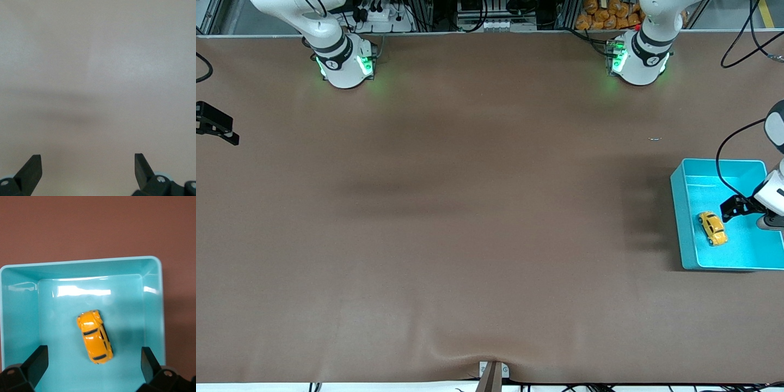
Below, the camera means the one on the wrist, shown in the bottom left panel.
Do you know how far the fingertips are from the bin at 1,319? About 17.1 centimeters
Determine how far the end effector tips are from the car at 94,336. About 12.4 centimeters
